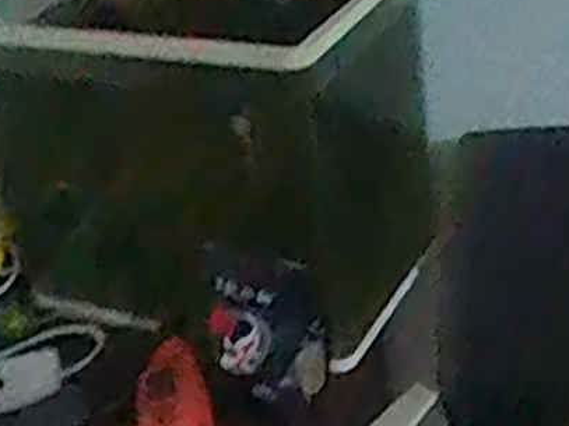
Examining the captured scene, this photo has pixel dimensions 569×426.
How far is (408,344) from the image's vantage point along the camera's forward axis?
1.407 metres

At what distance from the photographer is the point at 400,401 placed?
134.7 cm

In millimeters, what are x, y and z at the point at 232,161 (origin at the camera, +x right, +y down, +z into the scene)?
(-58, -58, 1172)

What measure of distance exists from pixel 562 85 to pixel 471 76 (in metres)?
0.120

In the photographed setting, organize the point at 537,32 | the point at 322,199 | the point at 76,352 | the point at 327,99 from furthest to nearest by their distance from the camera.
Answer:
the point at 76,352, the point at 322,199, the point at 327,99, the point at 537,32

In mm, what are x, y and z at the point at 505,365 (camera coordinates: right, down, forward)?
(307, 211, 1396)

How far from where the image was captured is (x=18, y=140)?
1.334 metres

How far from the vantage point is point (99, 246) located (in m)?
1.399

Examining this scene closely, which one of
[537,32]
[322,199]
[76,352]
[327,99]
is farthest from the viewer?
[76,352]

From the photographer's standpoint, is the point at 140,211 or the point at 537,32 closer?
the point at 537,32

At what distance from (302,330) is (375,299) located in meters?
0.229

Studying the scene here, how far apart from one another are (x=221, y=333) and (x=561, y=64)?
473 millimetres

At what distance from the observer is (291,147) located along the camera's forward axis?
1.134 metres

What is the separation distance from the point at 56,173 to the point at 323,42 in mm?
464

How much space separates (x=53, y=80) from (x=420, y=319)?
0.565 m

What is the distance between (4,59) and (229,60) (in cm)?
32.4

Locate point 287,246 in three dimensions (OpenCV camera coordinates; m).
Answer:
(0.004, 0.042, 1.261)

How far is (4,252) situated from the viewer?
1.525 m

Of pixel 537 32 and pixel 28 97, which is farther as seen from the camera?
pixel 28 97

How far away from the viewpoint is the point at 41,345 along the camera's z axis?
1.322m

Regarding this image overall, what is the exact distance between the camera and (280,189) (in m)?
1.191

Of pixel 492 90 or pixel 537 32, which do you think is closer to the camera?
pixel 537 32

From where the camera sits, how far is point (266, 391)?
1.149 metres
